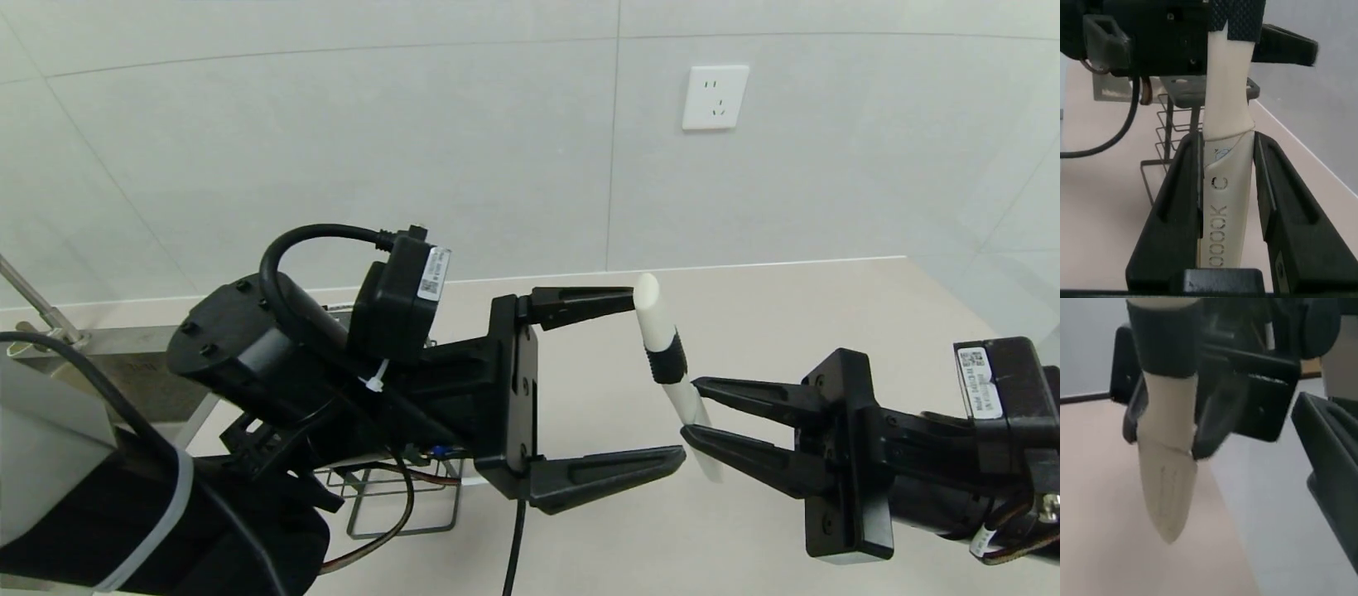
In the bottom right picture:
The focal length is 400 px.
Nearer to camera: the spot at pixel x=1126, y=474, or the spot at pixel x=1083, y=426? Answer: The spot at pixel x=1126, y=474
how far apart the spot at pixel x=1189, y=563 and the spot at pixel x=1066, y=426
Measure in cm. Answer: 40.9cm
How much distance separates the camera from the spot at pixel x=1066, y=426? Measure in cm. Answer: 72.5cm
